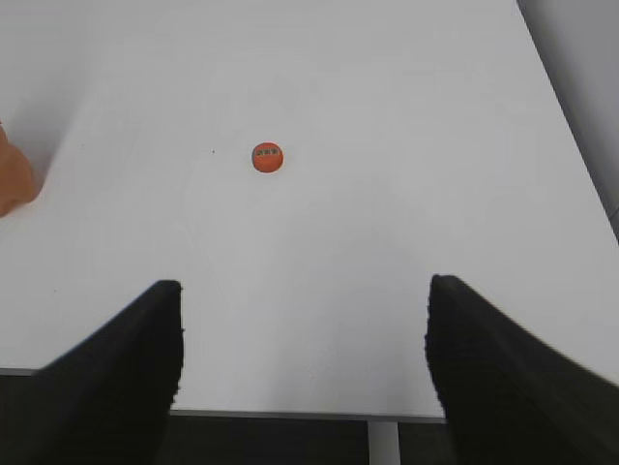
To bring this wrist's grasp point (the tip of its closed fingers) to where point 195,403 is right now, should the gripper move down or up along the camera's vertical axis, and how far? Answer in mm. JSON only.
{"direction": "down", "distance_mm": 105}

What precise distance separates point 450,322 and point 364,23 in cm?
55.4

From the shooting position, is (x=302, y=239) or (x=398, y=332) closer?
(x=398, y=332)

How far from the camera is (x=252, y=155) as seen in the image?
45.2cm

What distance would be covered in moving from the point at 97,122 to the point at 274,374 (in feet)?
1.028

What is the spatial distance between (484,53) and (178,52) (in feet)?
1.171

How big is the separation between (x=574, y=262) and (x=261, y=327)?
0.269 metres

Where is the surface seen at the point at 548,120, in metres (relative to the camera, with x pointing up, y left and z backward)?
(0.100, -0.250, -0.504)

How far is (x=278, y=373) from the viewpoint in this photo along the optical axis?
0.345m

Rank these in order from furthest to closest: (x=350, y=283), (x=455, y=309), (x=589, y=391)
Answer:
(x=350, y=283) → (x=455, y=309) → (x=589, y=391)

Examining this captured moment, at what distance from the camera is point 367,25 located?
1.936 feet

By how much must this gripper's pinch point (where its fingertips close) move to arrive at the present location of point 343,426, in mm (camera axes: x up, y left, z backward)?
(-125, -24, -220)

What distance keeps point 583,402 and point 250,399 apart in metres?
0.297

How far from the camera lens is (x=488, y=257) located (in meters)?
0.407

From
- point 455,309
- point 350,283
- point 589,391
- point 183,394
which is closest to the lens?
point 589,391

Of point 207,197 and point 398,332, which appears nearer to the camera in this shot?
point 398,332

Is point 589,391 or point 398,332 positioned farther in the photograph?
point 398,332

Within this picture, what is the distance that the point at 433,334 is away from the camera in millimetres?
115

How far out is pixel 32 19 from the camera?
1.885 ft

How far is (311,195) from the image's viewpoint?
438mm

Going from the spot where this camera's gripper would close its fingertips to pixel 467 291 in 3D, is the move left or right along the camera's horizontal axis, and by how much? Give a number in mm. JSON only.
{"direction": "right", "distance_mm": 36}

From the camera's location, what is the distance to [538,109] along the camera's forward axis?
1.680 ft

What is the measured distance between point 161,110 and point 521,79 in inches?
15.67

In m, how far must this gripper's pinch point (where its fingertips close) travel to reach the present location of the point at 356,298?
0.265

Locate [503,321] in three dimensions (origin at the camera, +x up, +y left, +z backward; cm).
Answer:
(-2.1, -3.8, -9.4)

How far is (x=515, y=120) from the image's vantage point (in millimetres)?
502

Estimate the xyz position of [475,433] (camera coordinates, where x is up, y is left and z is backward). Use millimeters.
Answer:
(-42, -32, -93)
